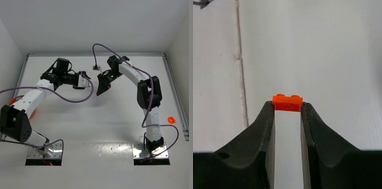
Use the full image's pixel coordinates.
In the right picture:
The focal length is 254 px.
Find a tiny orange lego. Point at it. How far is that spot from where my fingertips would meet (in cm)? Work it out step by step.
Where the fingertips would meet: at (288, 108), depth ≈ 14.9 cm
Tiny orange lego: at (287, 102), depth ≈ 13.4 cm
Forward = object depth - fingertip depth = 13.4 - 14.9 = -1.5 cm
Right of the fingertips ≈ 0.0 cm
Down from the fingertips ≈ -0.5 cm
Total distance = sqrt(forward^2 + right^2 + down^2) = sqrt((-1.5)^2 + 0.0^2 + (-0.5)^2) = 1.6 cm
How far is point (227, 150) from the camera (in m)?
0.080
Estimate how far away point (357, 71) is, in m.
0.269
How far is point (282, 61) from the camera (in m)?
0.353
